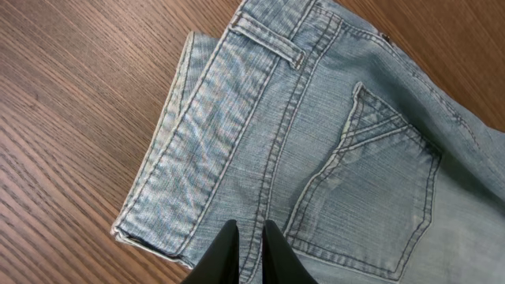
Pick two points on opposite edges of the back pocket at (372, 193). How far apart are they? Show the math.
Real size ≈ 12.5 cm
Opposite edges: (337, 264), (408, 124)
Apparent size = √((408 − 337)² + (264 − 124)²) = 157 px
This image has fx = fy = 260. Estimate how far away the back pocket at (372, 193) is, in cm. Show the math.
Distance from the camera = focal length × real size ÷ apparent size = 260 × 12.5 ÷ 157 = 20.7 cm
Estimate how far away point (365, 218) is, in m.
0.207
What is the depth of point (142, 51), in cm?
17.5
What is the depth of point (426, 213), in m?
0.223
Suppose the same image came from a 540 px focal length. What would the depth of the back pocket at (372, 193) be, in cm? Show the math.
Distance from the camera = focal length × real size ÷ apparent size = 540 × 12.5 ÷ 157 = 43.0 cm
